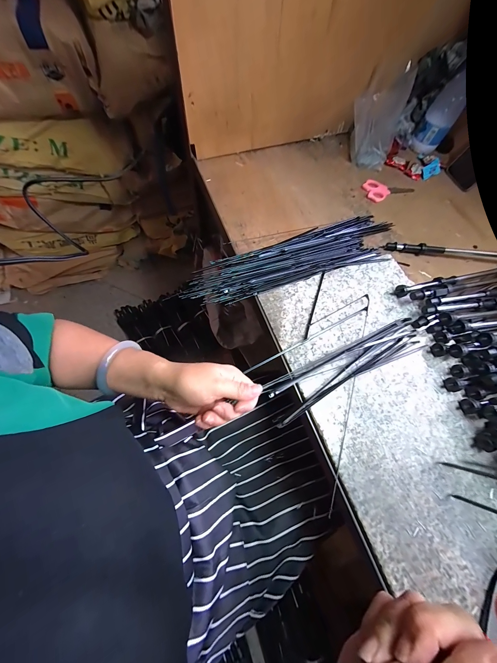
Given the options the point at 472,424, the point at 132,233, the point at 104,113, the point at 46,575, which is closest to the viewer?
the point at 46,575

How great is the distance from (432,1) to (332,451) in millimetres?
735

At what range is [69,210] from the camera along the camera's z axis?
39.89 inches

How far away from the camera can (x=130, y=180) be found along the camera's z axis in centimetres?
90.3

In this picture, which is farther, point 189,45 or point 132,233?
point 132,233

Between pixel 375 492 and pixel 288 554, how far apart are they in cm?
19.8

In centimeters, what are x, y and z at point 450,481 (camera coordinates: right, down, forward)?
(24.7, 18.4, 30.5)

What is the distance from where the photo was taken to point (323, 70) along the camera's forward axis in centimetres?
48.8

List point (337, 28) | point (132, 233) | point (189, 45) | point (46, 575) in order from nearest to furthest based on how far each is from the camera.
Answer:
point (46, 575) → point (189, 45) → point (337, 28) → point (132, 233)

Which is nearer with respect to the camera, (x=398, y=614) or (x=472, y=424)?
(x=398, y=614)

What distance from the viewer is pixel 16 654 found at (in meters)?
0.132

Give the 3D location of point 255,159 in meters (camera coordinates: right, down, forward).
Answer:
(0.015, -0.384, 0.555)

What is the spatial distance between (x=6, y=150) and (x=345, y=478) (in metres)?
1.210

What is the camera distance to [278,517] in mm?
391

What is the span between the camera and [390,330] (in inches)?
14.50

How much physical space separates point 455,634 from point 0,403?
318 mm

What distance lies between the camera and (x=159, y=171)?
0.899 metres

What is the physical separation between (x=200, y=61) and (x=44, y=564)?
62.7 centimetres

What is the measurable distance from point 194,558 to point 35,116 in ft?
3.684

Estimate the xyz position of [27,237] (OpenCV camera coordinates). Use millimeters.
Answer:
(-932, -398, 1049)

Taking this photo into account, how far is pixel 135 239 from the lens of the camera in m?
1.257

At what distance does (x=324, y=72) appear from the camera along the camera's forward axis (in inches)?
19.36

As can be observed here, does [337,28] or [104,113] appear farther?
[104,113]
